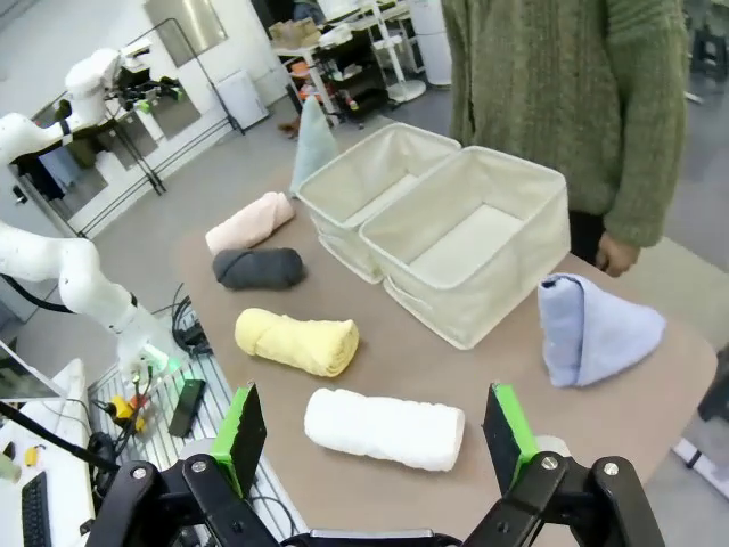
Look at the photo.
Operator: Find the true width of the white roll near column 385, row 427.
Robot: around 80mm
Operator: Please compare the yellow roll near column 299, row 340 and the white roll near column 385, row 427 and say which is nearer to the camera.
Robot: the white roll
